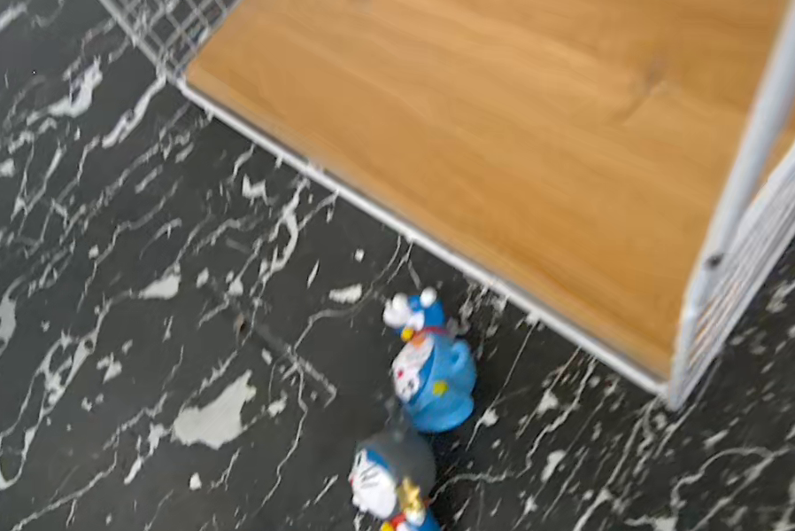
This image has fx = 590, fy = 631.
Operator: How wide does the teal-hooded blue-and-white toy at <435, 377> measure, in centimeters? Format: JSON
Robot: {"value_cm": 2.7}
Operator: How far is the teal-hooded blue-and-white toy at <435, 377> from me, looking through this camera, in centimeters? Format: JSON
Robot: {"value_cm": 20.1}
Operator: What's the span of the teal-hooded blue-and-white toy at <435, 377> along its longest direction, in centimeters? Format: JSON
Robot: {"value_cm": 4.8}
